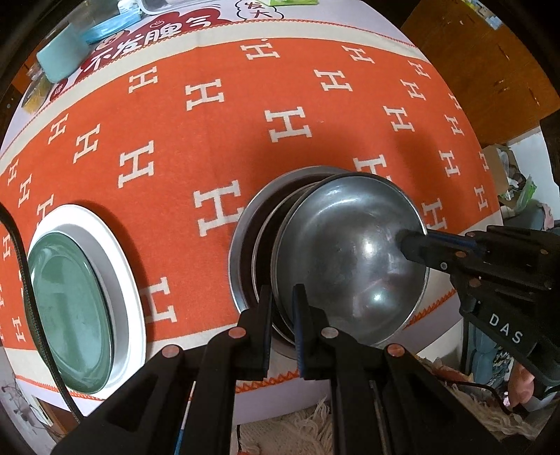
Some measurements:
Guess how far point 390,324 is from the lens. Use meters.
Looks like 0.13 m.
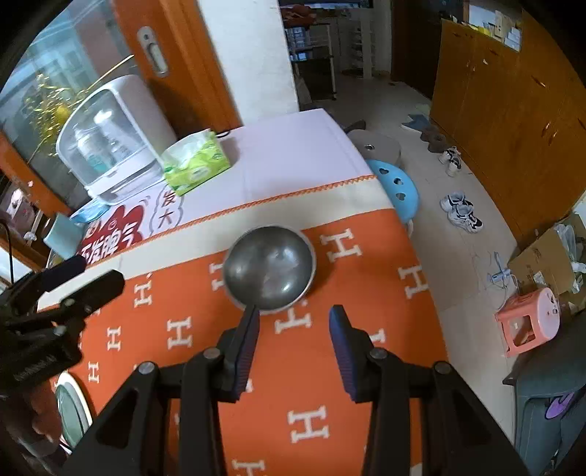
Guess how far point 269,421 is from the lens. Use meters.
Looks like 0.22 m.
